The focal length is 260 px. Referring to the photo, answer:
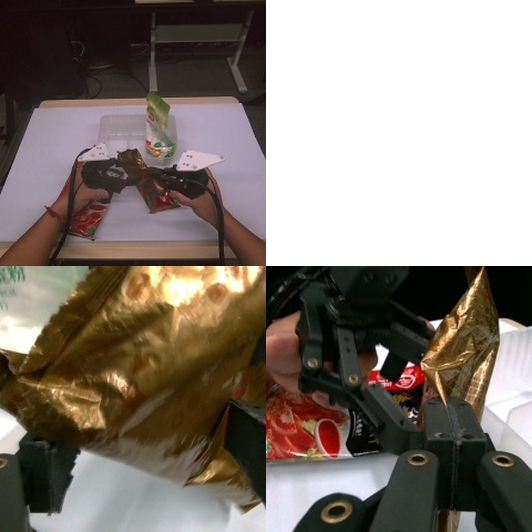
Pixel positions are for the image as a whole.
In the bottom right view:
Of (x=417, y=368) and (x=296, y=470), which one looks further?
(x=417, y=368)

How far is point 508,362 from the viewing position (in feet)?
1.019

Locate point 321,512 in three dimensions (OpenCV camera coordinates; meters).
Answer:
(-0.016, 0.024, 0.056)

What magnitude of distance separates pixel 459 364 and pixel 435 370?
0.045ft

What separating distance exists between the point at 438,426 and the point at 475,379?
0.053 meters

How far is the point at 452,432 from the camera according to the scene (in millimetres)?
79

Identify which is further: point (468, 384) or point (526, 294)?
point (526, 294)

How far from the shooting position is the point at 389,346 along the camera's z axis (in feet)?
0.662

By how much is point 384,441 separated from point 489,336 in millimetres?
78

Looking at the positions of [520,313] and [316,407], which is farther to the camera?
[520,313]

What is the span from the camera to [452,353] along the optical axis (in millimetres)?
111

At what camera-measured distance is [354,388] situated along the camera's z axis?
14.9 centimetres

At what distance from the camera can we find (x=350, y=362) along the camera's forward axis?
15.7 centimetres

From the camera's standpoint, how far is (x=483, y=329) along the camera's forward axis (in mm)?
117

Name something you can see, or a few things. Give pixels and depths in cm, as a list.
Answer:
- foil (463,345): 11.3 cm

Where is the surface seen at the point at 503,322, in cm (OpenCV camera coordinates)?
(23.5, -17.1, 56.2)

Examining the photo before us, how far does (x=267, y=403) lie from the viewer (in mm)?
286

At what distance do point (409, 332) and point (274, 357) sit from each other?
99 millimetres
